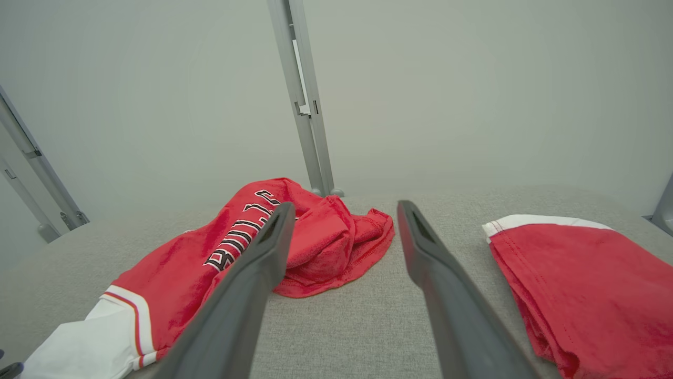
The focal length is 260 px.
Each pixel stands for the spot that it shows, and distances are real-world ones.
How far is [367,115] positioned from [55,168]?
1164 millimetres

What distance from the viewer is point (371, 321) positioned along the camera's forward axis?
24.2 centimetres

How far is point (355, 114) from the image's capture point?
0.678 meters

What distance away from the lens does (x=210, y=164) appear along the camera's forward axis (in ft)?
2.687

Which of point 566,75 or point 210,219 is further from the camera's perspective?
point 566,75

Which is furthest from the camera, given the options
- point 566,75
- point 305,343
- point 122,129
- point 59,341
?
point 122,129

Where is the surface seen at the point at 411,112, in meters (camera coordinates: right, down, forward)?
(0.190, -0.189, 0.655)

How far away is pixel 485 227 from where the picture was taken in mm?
280

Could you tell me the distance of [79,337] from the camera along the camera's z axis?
26.1 cm

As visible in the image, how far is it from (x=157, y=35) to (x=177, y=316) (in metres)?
0.734

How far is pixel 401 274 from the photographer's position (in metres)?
0.285

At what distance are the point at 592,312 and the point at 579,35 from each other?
2.062ft

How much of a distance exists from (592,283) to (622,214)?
224 mm

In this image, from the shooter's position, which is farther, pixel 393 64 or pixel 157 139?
pixel 157 139

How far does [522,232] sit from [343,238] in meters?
0.184

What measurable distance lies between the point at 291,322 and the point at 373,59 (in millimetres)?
579

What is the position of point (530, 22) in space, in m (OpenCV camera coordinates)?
(0.411, -0.349, 0.532)

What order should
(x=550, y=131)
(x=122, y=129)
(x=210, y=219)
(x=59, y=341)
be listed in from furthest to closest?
1. (x=122, y=129)
2. (x=550, y=131)
3. (x=210, y=219)
4. (x=59, y=341)

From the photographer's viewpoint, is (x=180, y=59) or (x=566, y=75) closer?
(x=566, y=75)

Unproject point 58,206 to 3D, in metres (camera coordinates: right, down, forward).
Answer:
(-1.105, 0.073, 0.980)

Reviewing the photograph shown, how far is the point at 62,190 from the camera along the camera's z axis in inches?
37.78

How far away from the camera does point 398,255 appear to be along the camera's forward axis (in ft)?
1.025

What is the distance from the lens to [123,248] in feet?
1.378
